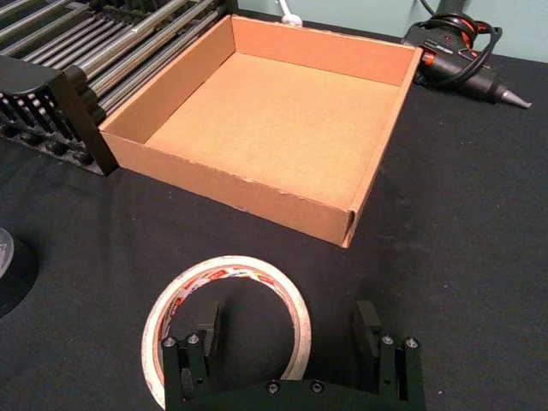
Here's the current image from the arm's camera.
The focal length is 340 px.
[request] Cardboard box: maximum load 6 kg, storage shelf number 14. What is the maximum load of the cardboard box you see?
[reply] The cardboard box has a maximum load of 6 kg.
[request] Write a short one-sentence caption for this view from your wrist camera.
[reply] A gripper hovers over a roll of tape on a black surface, with an empty cardboard box beyond it.
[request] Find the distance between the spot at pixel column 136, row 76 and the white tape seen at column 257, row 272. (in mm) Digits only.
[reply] 193
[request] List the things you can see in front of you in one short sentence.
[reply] I can see an open cardboard box, a roll of tape, a set of metal rollers, a black tool with a pointed metal nozzle and a cord, and part of a dark round object on a black cloth.
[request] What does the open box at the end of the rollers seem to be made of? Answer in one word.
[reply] Cardboard
